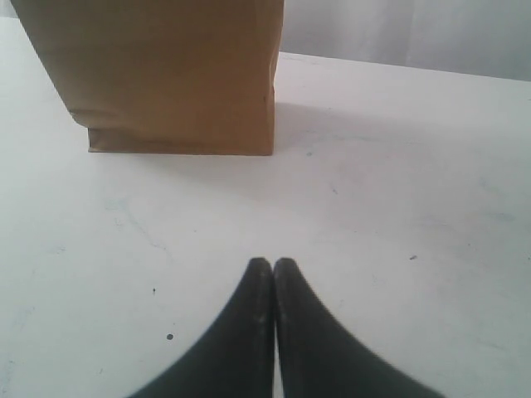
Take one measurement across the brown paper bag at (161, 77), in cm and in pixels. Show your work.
True size ≈ 22.4 cm
Edges: (51, 77), (273, 77)
Size in the image = 273 - 51 = 222 px
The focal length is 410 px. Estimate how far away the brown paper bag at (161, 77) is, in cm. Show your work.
Distance = focal length * true size / size in the image = 410 * 22.4 / 222 = 41.4 cm
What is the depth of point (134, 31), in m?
0.372
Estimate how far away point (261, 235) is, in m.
0.363
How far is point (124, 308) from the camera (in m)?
0.303
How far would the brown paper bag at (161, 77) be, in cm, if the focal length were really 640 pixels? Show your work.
Distance = focal length * true size / size in the image = 640 * 22.4 / 222 = 64.6 cm
